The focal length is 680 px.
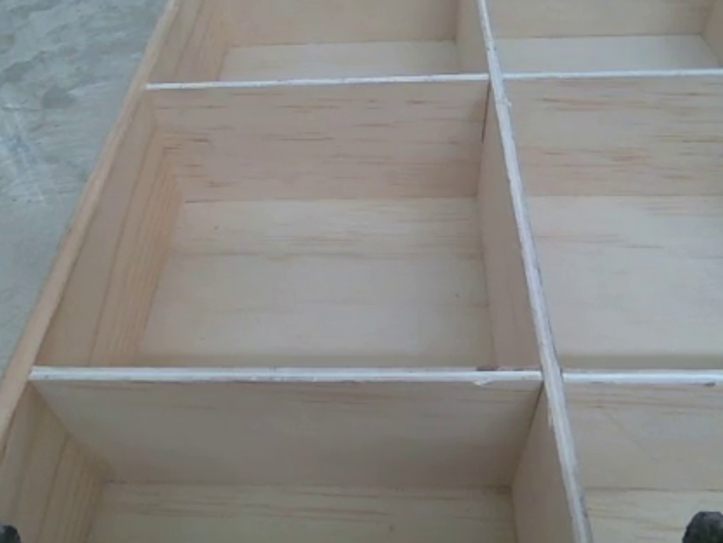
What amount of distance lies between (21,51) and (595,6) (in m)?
0.268

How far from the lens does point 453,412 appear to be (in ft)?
0.468

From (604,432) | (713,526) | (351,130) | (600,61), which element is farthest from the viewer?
(600,61)

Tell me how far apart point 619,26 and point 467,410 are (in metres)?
0.231

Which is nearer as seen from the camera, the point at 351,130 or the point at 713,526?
the point at 713,526

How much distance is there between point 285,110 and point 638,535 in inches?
6.12

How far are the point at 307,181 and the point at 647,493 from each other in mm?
143

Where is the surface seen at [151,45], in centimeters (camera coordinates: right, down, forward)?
(-7.0, -7.5, 22.7)

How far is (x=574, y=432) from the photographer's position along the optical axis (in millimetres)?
148

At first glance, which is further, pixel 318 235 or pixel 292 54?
pixel 292 54

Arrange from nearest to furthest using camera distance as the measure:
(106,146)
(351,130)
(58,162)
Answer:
(106,146), (351,130), (58,162)

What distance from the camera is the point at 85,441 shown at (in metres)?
0.155

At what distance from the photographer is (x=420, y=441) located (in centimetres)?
15.1

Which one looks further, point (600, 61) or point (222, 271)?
point (600, 61)

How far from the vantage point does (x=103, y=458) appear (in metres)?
0.160

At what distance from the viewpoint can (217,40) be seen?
0.296m

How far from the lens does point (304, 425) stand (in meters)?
0.148

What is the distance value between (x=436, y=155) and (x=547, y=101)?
0.038 metres

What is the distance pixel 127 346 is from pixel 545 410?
0.119 metres

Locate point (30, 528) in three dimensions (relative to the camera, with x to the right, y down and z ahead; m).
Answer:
(-0.069, 0.053, 0.135)

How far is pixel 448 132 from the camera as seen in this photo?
0.722 ft

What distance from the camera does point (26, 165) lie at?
26.8 cm

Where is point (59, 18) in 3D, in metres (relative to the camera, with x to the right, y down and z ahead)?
(-0.157, -0.131, 0.354)
